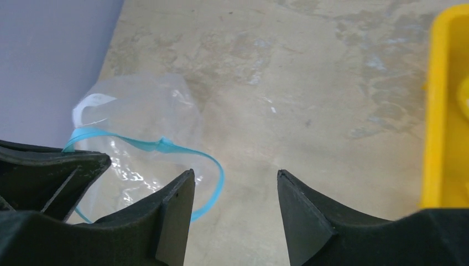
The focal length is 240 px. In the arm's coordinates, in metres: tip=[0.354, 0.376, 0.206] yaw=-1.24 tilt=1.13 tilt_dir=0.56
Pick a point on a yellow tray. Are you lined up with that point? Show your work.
Yellow tray: pixel (443, 62)
Where the gripper would land if it went straight down: (299, 190)
Gap right in the picture ~ 0.151 m
Gap up in the picture ~ 0.106 m
Picture right, in the arm's axes = (cos(yaw), sin(yaw)) = (cos(-1.24), sin(-1.24)) = (0.325, -0.946)
Picture up, in the arm's axes = (-sin(yaw), cos(yaw)) = (0.946, 0.325)
Move = gap right * picture right + gap up * picture up = 0.151 * (0.325, -0.946) + 0.106 * (0.946, 0.325) = (0.149, -0.108) m
New position = tip + move = (0.354, 0.376) + (0.149, -0.108) = (0.503, 0.268) m
Length of the move = sqrt(0.149**2 + (-0.108)**2) = 0.184 m
Lined up (within 0.02 m)? 0.184 >= 0.02, so no
